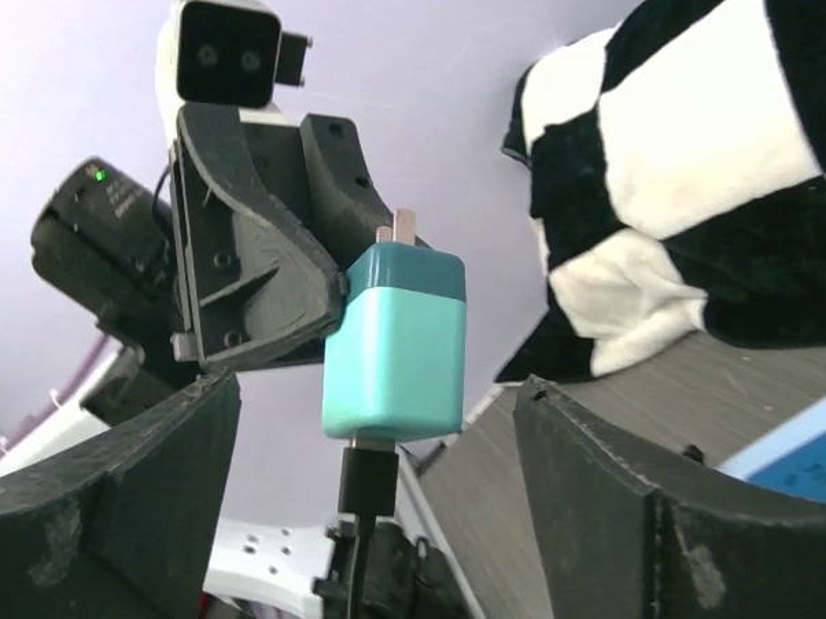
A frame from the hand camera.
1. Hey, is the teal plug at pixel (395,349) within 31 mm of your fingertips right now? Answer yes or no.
Yes.
